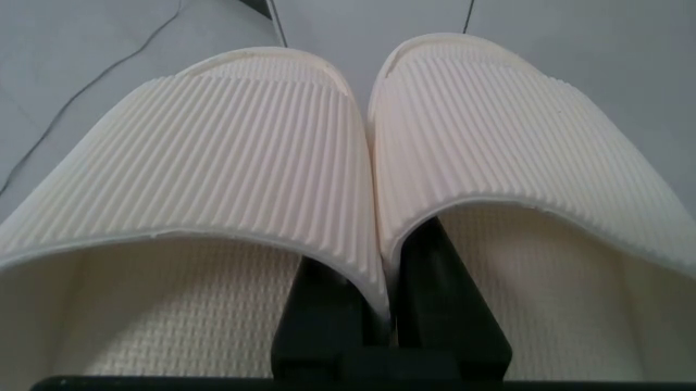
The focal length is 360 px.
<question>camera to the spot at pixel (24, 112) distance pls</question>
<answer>About 1032 millimetres</answer>
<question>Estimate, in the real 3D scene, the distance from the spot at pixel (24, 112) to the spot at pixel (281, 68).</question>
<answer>About 1257 millimetres</answer>
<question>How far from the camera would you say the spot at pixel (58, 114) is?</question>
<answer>About 1016 millimetres</answer>
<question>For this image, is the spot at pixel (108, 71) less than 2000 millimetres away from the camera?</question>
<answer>Yes</answer>
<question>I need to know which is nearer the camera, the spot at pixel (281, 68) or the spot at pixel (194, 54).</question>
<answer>The spot at pixel (281, 68)</answer>
